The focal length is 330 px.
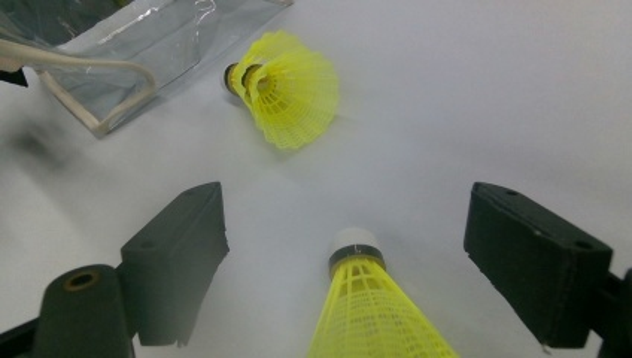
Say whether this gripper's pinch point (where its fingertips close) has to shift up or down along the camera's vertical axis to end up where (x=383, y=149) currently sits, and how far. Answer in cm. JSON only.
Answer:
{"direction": "up", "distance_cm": 2.5}

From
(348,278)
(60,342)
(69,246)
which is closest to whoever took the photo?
(60,342)

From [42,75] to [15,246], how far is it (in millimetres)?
252

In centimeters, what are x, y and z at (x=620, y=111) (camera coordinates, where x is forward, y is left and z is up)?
(18.8, -17.8, 3.9)

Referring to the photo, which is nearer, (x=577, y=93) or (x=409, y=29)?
(x=577, y=93)

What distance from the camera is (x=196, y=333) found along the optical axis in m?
0.17

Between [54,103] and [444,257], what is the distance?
0.41 m

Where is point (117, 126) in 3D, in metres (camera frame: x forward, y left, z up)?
(0.298, 0.184, 0.048)

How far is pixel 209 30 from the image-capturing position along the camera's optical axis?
36.8 cm

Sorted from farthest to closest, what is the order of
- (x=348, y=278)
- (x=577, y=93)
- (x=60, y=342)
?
(x=577, y=93) → (x=348, y=278) → (x=60, y=342)

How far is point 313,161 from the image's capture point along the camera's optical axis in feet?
0.72

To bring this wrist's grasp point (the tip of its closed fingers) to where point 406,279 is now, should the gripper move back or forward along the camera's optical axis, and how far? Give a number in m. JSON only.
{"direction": "forward", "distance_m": 0.047}

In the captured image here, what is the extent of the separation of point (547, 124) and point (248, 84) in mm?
195

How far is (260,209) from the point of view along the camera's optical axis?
205 mm

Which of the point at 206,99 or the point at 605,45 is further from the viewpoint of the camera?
the point at 206,99

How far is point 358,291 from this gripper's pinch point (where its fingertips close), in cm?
4.3

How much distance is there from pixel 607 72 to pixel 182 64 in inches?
13.91

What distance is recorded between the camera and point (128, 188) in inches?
9.60

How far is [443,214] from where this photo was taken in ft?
0.58

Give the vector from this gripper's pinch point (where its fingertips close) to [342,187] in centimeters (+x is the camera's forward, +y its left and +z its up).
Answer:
(8.9, -0.8, 0.1)

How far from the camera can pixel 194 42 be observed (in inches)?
14.15

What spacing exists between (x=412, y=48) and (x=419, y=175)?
129mm

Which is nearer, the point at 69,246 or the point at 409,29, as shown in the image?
the point at 69,246

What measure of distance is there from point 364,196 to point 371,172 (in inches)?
0.71

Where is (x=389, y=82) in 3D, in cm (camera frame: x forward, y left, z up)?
(24.8, -5.7, 7.3)

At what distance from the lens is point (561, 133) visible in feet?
0.62

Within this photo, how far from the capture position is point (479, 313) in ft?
0.47
